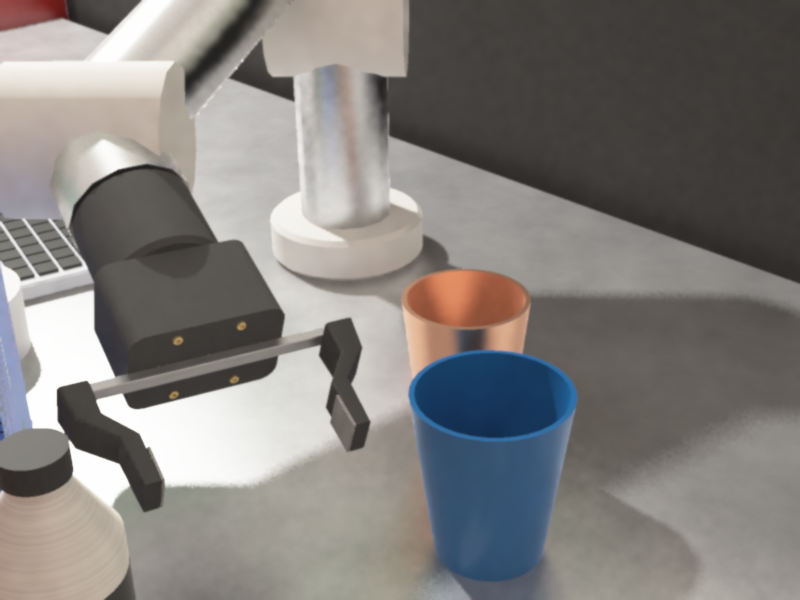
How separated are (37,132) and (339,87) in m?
0.28

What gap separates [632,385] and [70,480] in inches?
16.93

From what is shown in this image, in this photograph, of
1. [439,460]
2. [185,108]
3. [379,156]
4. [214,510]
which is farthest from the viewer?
[379,156]

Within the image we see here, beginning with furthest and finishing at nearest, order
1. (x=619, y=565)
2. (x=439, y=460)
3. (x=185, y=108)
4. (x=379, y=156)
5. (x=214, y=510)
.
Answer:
(x=379, y=156) > (x=185, y=108) > (x=214, y=510) > (x=619, y=565) > (x=439, y=460)

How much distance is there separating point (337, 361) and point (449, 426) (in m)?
0.08

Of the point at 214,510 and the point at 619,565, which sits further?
the point at 214,510

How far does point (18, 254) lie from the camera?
95.7 cm

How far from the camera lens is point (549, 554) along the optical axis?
2.131 feet

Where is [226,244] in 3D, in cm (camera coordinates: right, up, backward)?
(-9.3, 3.0, -63.7)

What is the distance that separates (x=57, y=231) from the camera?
0.99 m

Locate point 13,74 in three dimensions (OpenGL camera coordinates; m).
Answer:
(-0.225, 0.132, -0.691)

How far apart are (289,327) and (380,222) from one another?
132mm

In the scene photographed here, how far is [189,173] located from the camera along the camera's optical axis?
0.75 metres

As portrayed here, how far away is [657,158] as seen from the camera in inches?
39.95

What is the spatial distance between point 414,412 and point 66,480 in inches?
7.36

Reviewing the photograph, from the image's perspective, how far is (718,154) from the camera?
968 mm

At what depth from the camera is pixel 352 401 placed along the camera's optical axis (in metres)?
0.60

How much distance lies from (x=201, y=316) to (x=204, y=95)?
0.21 metres

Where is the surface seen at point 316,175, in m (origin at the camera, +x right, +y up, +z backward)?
(-0.066, 0.098, -0.932)

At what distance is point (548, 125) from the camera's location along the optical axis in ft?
3.59

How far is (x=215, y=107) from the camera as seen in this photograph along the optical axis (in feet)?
4.34

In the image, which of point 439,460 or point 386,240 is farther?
point 386,240

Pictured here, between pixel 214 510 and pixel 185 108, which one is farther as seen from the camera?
pixel 185 108
